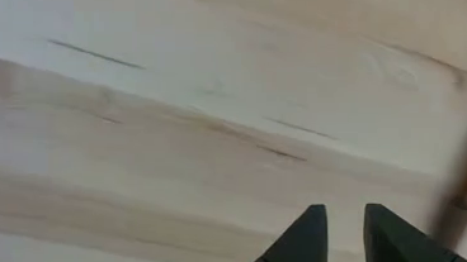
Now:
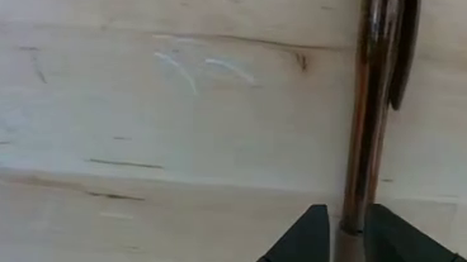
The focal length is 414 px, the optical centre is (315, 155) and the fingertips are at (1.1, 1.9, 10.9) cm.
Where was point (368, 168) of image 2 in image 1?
out of view
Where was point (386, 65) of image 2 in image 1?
out of view
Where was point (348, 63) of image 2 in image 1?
out of view
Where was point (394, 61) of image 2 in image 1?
out of view
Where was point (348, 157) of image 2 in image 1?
out of view
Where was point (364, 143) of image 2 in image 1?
out of view
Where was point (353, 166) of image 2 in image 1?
out of view
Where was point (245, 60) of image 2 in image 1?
[424, 72]
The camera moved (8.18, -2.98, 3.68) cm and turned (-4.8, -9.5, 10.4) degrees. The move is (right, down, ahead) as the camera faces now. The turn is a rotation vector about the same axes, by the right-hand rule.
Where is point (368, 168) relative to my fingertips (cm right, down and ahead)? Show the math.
In image 1: out of view, so can't triangulate
Depth by eye ≈ 11.6 cm
Right of the camera = (x - centre x) * depth / focal length = (368 - 315) * 11.6 / 414 = 1.5 cm
Down from the camera = (y - centre y) * depth / focal length = (168 - 155) * 11.6 / 414 = 0.4 cm
Offset = (right, down, depth) - fingertips = (1.5, 0.4, 11.6) - (1.1, 1.9, 10.9) = (0.4, -1.5, 0.7) cm
Is that point where the fingertips would close? maybe
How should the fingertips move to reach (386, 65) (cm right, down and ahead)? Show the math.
In image 1: out of view, so can't triangulate
Depth by eye ≈ 10.4 cm
Right of the camera = (x - centre x) * depth / focal length = (386 - 315) * 10.4 / 414 = 1.8 cm
Down from the camera = (y - centre y) * depth / focal length = (65 - 155) * 10.4 / 414 = -2.3 cm
Offset = (right, down, depth) - fingertips = (1.8, -2.3, 10.4) - (1.1, 1.9, 10.9) = (0.7, -4.2, -0.5) cm
Is that point where the fingertips would close? no
